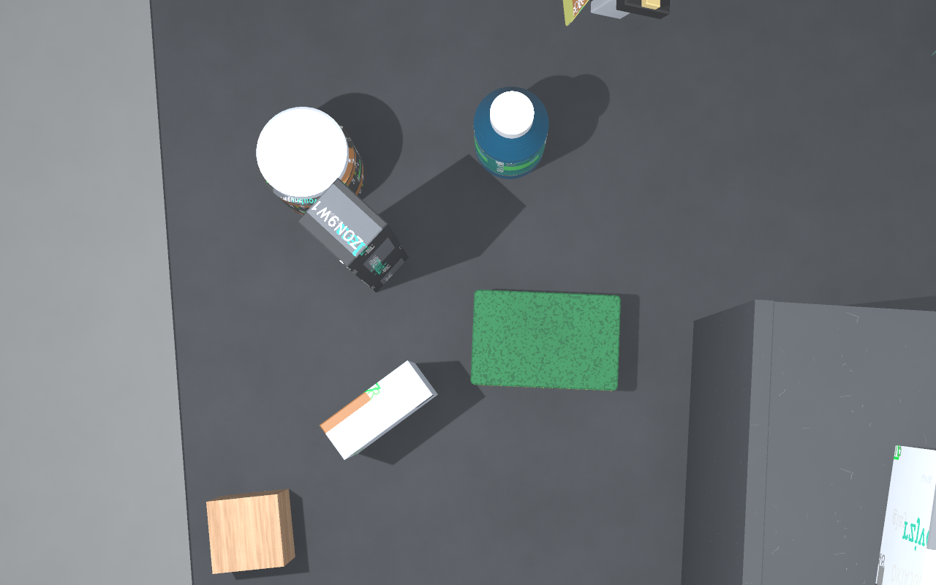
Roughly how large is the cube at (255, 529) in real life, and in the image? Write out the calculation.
Actual size ≈ 6.0 cm
Edges: (209, 535), (292, 526)
Size in the image = √((292 − 209)² + (535 − 526)²) = 83 px
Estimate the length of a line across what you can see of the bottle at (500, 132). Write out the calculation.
Actual size ≈ 5.1 cm
Edges: (474, 132), (547, 132)
Size in the image = 547 − 474 = 73 px
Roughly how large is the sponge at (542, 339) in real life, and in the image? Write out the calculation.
Actual size ≈ 10.7 cm
Edges: (472, 337), (619, 343)
Size in the image = √((619 − 472)² + (343 − 337)²) = 147 px
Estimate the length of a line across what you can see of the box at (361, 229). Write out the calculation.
Actual size ≈ 3.5 cm
Edges: (336, 257), (376, 214)
Size in the image = √((376 − 336)² + (257 − 214)²) = 59 px
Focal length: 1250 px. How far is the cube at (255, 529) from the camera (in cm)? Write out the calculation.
Distance from the camera = focal length × actual size / size in the image = 1250 × 6.0 / 83 = 90.4 cm
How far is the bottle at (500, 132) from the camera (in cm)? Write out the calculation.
Distance from the camera = focal length × actual size / size in the image = 1250 × 5.1 / 73 = 87.3 cm
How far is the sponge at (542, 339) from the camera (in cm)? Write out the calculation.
Distance from the camera = focal length × actual size / size in the image = 1250 × 10.7 / 147 = 91.0 cm
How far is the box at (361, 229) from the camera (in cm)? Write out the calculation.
Distance from the camera = focal length × actual size / size in the image = 1250 × 3.5 / 59 = 74.2 cm
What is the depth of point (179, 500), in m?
1.545
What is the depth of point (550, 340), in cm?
91.8
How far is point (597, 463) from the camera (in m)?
0.941
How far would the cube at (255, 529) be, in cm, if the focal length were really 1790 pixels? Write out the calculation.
Distance from the camera = focal length × actual size / size in the image = 1790 × 6.0 / 83 = 129.4 cm
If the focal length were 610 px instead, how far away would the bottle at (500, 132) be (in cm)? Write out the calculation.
Distance from the camera = focal length × actual size / size in the image = 610 × 5.1 / 73 = 42.6 cm
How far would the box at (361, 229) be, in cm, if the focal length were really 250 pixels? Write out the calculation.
Distance from the camera = focal length × actual size / size in the image = 250 × 3.5 / 59 = 14.8 cm
